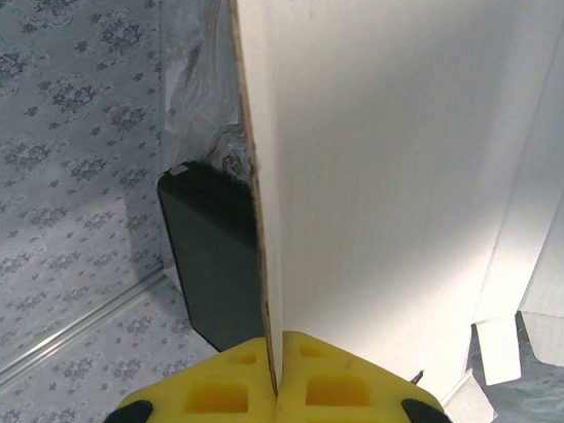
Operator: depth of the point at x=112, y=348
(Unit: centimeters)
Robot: It's 76.6 cm away.
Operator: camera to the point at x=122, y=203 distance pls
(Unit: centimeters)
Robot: It's about 63.5 cm away.
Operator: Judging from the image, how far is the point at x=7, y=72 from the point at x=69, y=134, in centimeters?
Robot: Close to 10.7 cm.
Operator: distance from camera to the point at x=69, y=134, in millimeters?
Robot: Approximately 469 mm.
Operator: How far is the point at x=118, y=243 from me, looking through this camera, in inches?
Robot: Somewhere near 27.6 in.
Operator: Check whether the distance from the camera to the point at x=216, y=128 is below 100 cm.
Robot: Yes.
